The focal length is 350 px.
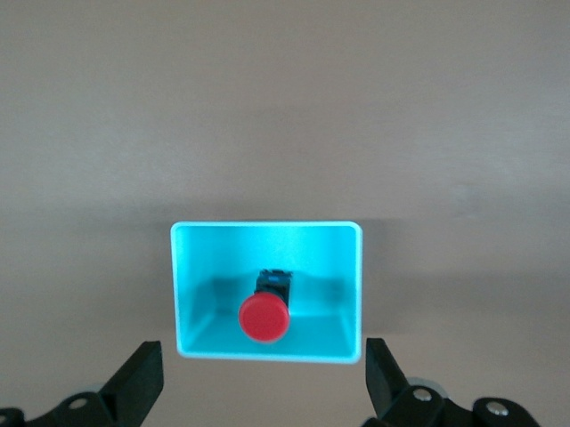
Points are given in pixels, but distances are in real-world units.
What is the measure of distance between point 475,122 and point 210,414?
1.247ft

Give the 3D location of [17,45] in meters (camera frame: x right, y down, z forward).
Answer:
(-0.261, -0.166, 0.331)

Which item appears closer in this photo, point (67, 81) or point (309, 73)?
point (309, 73)

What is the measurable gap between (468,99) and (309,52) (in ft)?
0.477

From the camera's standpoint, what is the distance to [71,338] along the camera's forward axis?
359mm

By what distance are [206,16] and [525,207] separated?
33.3 centimetres

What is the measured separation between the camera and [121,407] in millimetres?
113

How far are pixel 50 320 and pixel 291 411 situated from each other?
0.268 m

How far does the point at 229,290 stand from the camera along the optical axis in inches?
13.22

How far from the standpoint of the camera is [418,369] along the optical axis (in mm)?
327

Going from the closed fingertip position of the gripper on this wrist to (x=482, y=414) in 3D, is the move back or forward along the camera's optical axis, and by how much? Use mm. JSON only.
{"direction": "back", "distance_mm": 70}

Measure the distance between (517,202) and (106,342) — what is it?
421mm

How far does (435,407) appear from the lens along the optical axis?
0.323 ft

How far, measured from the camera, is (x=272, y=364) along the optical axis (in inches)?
13.41

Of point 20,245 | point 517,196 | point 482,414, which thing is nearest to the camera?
point 482,414

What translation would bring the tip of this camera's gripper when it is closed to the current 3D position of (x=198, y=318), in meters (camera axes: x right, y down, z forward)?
(-0.069, 0.028, 0.140)

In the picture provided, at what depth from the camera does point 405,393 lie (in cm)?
10.7

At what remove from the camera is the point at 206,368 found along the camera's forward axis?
34.8 centimetres

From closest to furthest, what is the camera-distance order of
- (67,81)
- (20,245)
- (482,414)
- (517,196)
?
(482,414) → (517,196) → (67,81) → (20,245)

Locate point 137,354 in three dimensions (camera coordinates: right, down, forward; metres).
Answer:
(-0.059, 0.054, 0.135)

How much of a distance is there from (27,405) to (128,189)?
266mm

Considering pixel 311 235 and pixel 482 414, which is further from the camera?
pixel 311 235

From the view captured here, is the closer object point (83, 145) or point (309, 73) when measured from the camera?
point (309, 73)

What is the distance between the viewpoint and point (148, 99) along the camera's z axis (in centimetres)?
32.5

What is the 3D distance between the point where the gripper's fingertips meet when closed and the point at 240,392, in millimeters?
220

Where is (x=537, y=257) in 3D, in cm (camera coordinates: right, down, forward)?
(22.3, 3.6, 30.6)

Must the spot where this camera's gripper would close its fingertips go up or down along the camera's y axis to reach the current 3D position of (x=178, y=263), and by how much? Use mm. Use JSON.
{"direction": "up", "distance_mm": 27}
